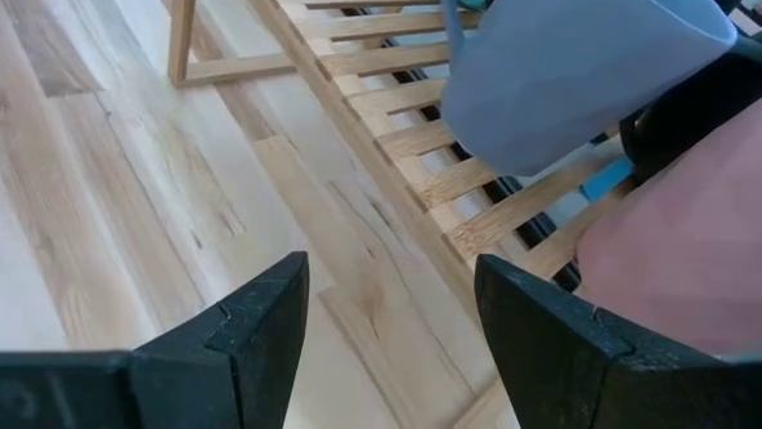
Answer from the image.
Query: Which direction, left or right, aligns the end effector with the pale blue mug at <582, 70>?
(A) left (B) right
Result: B
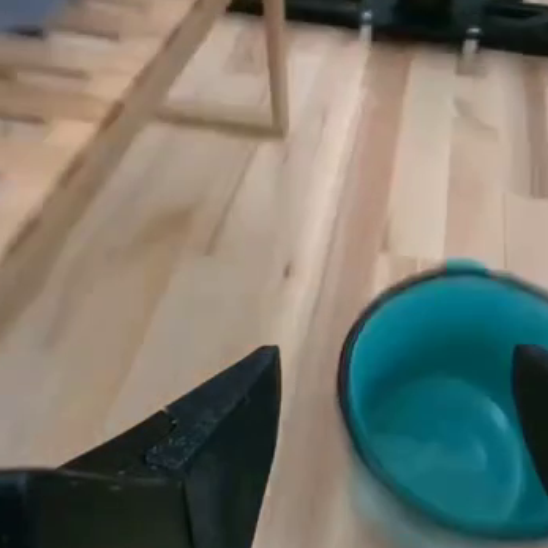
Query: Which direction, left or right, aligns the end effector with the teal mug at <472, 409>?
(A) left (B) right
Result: B
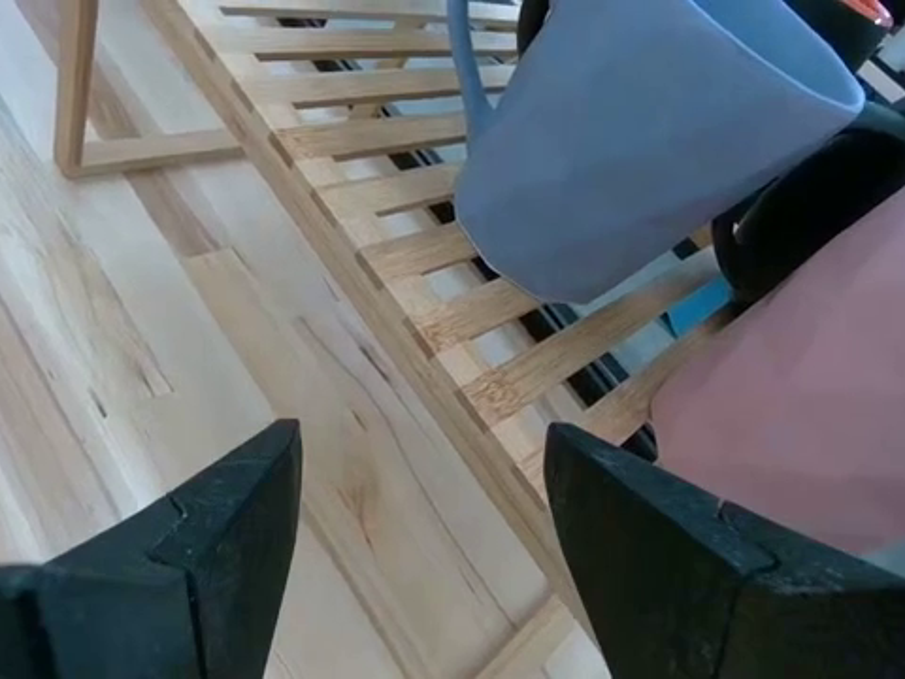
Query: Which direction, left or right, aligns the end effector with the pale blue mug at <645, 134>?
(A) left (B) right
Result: B
